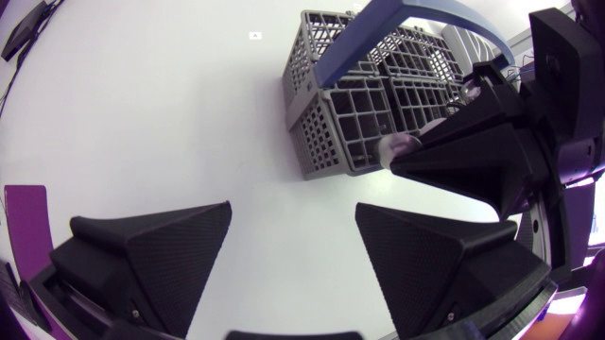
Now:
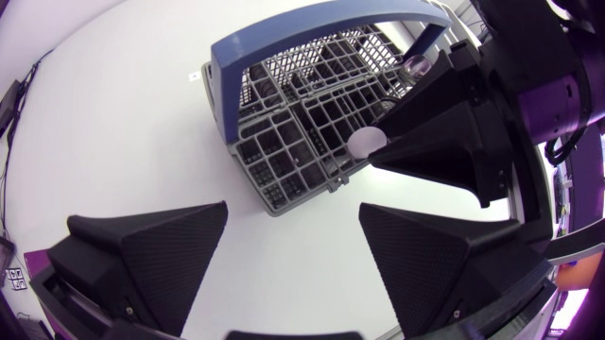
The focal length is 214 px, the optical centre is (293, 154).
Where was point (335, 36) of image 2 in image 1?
[410, 36]
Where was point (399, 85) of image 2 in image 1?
[458, 99]
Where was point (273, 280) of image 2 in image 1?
[295, 258]
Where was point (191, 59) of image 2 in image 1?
[255, 13]
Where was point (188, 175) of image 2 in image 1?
[231, 125]
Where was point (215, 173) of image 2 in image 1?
[261, 130]
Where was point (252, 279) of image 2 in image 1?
[274, 252]
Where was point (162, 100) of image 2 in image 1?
[216, 42]
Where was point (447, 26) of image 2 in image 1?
[509, 62]
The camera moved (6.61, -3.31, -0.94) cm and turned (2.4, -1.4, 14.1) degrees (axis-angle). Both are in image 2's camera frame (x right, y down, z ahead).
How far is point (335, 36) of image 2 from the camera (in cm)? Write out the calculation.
Same point in image 1: (410, 36)
Lens distortion: too large to triangulate
Estimated depth ≈ 21.0 cm
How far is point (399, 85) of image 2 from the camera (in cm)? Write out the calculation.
Same point in image 1: (458, 99)
Lens distortion: too large to triangulate
Estimated depth ≈ 20.1 cm
